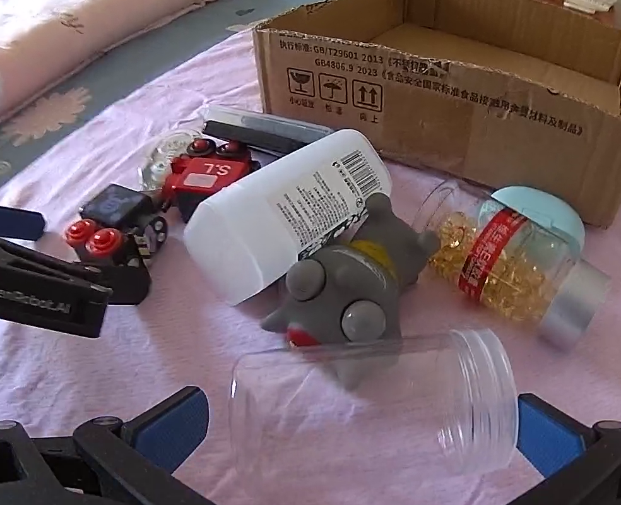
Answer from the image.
The open cardboard box located at <459, 105> is at a depth of 24.7 cm.
The estimated depth of the surface at <188, 234> from the camera is 21.7 cm.
From the lens, the surface at <40, 265> is about 16.1 cm away.
